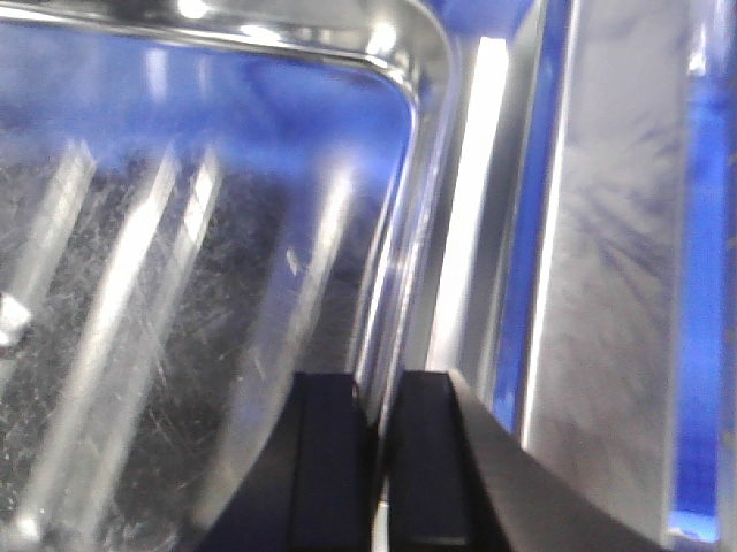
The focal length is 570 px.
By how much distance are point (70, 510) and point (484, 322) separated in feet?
0.486

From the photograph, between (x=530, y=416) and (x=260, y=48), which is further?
(x=260, y=48)

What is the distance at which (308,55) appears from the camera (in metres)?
0.244

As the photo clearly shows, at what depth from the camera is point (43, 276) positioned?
0.218 m

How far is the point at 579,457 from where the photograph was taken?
143 millimetres

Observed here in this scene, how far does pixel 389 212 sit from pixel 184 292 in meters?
0.083

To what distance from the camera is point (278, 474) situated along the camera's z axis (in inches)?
3.24

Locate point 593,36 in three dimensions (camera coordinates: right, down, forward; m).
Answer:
(0.076, -0.074, 0.192)

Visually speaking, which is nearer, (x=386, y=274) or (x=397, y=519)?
(x=397, y=519)

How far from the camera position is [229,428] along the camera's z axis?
0.640 feet

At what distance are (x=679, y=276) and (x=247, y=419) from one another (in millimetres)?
143

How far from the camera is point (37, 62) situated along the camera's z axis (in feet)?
0.790

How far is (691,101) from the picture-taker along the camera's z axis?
180 millimetres

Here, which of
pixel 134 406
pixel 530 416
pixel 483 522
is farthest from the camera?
pixel 134 406

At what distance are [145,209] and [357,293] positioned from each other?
0.090 meters

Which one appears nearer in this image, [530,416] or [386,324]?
[530,416]

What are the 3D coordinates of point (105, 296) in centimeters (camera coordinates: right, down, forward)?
(-9.7, 1.5, 21.5)

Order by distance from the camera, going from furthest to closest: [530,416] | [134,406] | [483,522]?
[134,406] > [530,416] > [483,522]

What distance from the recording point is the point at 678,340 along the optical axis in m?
0.156

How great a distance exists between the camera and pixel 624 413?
0.482ft

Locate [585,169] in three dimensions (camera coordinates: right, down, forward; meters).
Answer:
(0.066, -0.026, 0.173)

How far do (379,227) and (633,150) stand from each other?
91 mm

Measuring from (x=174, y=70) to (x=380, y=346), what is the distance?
14.6cm
